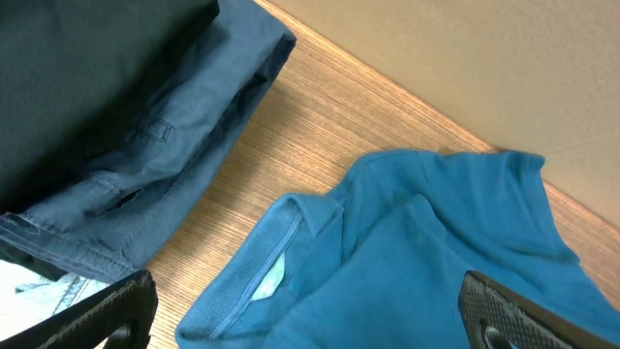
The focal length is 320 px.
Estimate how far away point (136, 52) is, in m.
0.184
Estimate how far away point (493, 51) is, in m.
0.307
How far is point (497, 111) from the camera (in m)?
0.370
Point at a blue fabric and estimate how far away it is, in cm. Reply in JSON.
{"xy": [98, 229], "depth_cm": 20.4}
